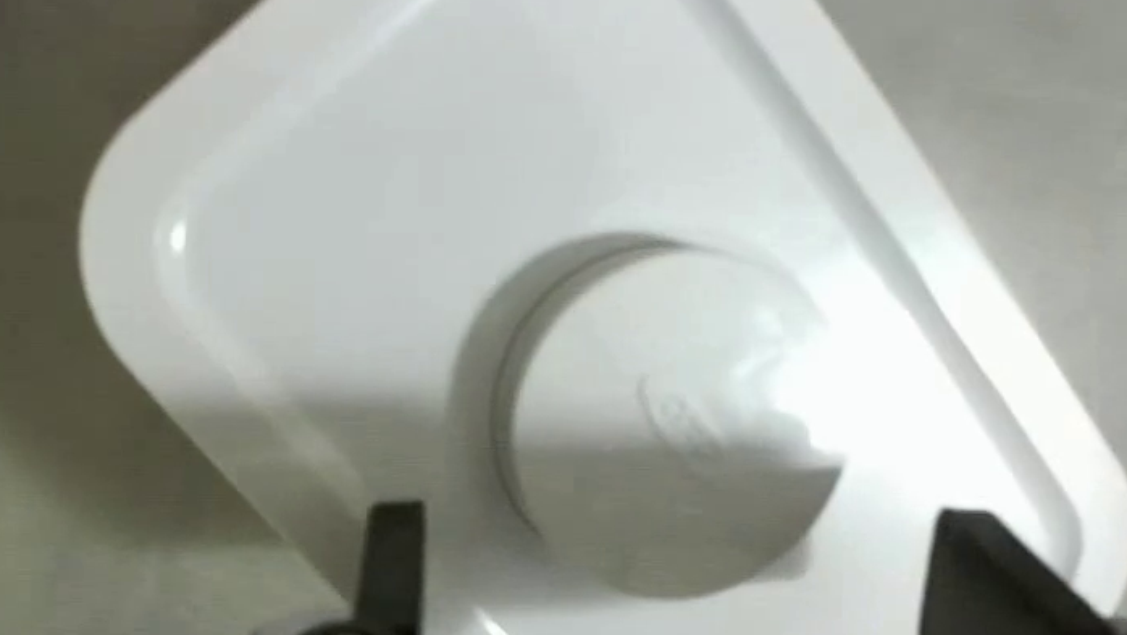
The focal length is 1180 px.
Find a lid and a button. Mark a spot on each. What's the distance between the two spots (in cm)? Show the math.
Lid: pixel (343, 201), depth ≈ 16.1 cm
Button: pixel (672, 412), depth ≈ 16.3 cm
Gap in the image plane ≈ 5.3 cm
Depth gap = 16.3 − 16.1 = 0.2 cm
Total distance = √(gap in the image plane² + depth gap²) = √(5.3² + 0.2²) = 5.3 cm
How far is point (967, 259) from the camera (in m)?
0.173
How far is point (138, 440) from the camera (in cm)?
31.9
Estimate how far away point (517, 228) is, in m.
0.165
